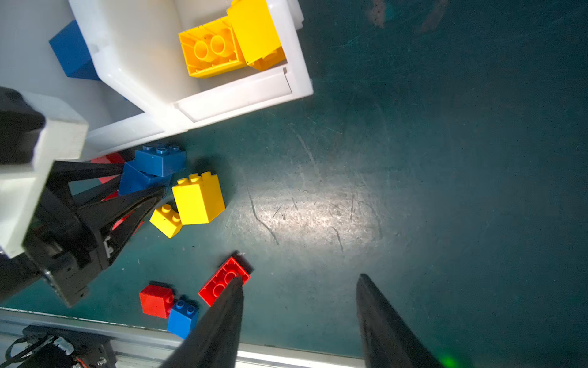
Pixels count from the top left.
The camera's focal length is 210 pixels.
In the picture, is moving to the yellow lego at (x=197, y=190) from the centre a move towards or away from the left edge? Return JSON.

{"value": "towards"}

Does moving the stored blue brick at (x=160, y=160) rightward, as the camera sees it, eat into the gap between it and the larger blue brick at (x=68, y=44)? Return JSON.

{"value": "no"}

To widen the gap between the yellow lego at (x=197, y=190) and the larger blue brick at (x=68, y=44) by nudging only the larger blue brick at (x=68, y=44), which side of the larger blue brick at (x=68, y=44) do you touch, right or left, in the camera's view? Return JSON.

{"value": "right"}

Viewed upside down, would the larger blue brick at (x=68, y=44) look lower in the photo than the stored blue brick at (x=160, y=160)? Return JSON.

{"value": "yes"}

